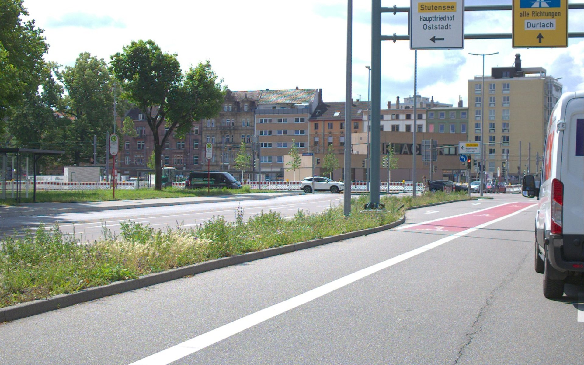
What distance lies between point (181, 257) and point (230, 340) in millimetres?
5124

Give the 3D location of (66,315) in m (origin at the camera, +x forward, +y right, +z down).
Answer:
(10.07, -2.16, 1.31)

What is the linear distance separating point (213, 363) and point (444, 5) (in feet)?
90.1

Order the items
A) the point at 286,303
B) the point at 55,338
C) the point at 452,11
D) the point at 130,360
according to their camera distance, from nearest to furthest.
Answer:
the point at 130,360, the point at 55,338, the point at 286,303, the point at 452,11

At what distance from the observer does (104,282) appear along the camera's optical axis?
11704 millimetres

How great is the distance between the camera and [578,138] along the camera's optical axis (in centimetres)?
1166

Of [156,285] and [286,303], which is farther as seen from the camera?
[156,285]

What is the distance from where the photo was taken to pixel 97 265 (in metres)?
12.3

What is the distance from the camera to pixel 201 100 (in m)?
74.8

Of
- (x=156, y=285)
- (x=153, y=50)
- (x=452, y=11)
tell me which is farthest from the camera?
(x=153, y=50)

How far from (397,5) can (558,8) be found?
5153 mm

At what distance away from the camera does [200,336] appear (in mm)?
9016

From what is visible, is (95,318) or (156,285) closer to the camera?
(95,318)

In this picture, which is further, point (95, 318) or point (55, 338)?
point (95, 318)

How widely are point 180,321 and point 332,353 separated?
193 cm

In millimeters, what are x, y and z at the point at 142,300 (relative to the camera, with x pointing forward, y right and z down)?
(11171, -1584, 1293)

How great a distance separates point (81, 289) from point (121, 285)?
696 mm

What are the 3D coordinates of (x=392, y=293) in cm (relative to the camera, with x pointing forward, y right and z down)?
(1265, 124, 139)

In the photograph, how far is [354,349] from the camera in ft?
28.6

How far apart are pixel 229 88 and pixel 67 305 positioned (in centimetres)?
6725

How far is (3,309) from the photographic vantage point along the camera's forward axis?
9.61 meters

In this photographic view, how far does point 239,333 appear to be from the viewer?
30.6 ft

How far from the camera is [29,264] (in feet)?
36.1
